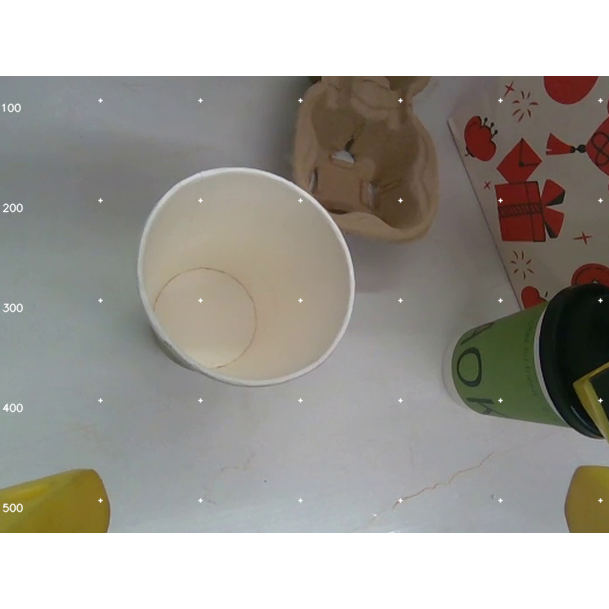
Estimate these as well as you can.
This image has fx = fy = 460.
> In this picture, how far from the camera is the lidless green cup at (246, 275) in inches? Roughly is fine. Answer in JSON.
{"answer_in": 11}
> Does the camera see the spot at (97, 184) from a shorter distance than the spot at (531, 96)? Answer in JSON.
{"answer": true}
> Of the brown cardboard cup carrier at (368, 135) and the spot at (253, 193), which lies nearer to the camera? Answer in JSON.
{"answer": "spot at (253, 193)"}
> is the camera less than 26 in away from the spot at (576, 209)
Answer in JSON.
{"answer": true}
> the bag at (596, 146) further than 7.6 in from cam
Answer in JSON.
{"answer": true}
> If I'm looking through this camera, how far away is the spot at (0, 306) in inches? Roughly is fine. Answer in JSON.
{"answer_in": 10}
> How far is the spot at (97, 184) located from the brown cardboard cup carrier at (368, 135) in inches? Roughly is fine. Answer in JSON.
{"answer_in": 7}
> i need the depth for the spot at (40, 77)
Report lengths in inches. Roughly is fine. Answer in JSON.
{"answer_in": 11}
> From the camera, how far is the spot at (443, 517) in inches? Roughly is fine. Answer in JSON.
{"answer_in": 12}
